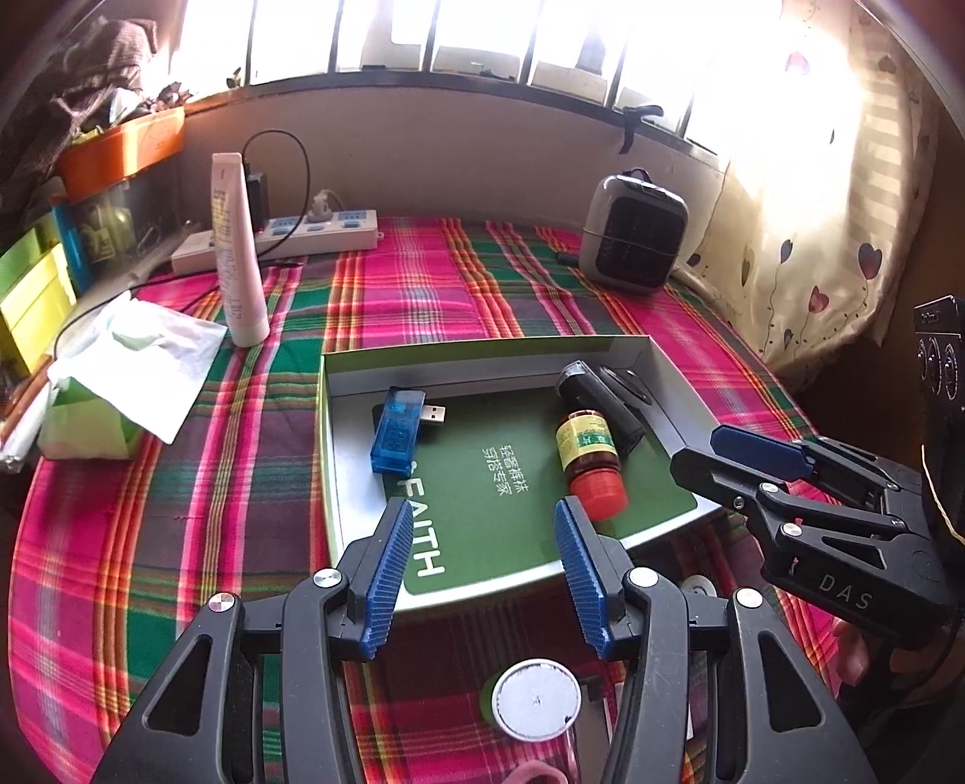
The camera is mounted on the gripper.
Give three numbers, x, y, z, in cm: the position of the blue USB tester relative to the camera, with axes x right, y down, z forward.
Answer: (-4.4, 1.0, 19.7)
